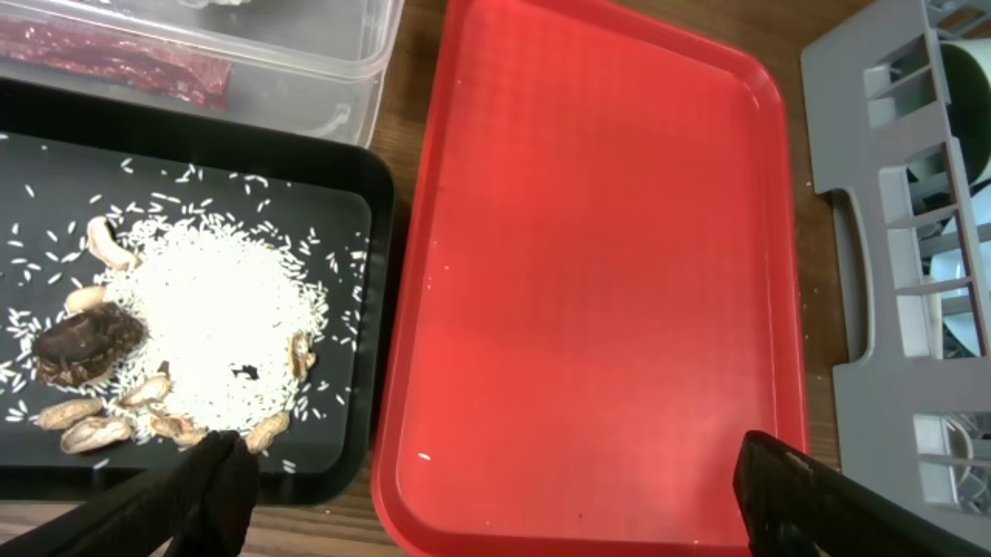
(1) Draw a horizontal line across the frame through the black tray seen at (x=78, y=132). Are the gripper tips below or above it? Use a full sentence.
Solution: The gripper tips appear below the black tray seen at (x=78, y=132) in the frame.
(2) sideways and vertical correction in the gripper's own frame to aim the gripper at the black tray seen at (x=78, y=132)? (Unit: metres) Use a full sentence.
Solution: The alignment correction needed for the black tray seen at (x=78, y=132) in gripper coordinates is 0.22 m to the left and 0.03 m up.
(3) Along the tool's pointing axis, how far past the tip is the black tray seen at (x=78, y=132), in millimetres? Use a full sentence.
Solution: Projected onto the approach axis, the distance from the fingertips to the black tray seen at (x=78, y=132) comes to 200 mm.
